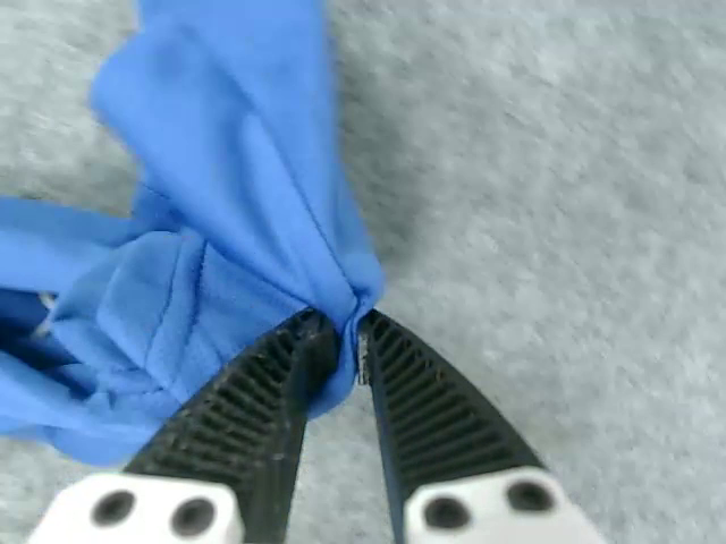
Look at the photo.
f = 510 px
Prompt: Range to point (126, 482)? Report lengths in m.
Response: 0.078

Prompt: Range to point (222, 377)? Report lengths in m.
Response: 0.105

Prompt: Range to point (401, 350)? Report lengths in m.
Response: 0.120

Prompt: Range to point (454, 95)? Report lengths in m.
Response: 0.215

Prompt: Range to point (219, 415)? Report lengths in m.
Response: 0.096

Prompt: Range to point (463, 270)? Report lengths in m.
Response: 0.228

